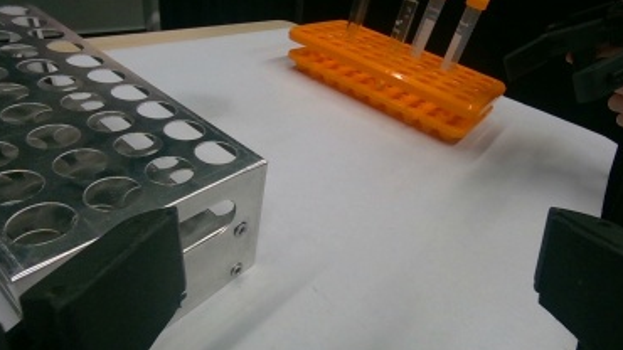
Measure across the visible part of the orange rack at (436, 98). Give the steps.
True size ≈ 24.1 cm
Edges: (290, 34), (484, 116)
Apparent size = √((484 − 290)² + (116 − 34)²) = 211 px
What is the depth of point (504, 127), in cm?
44.7
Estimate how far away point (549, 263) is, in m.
0.082
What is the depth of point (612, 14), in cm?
30.3
